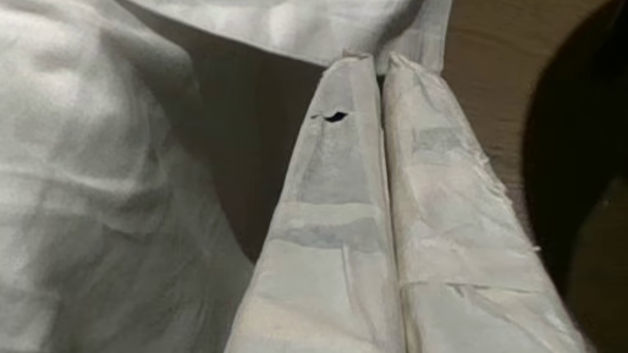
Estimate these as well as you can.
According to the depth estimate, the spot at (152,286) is 9.3 inches from the camera.
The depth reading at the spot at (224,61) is 9.3 inches.
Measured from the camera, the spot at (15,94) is 7.4 inches away.
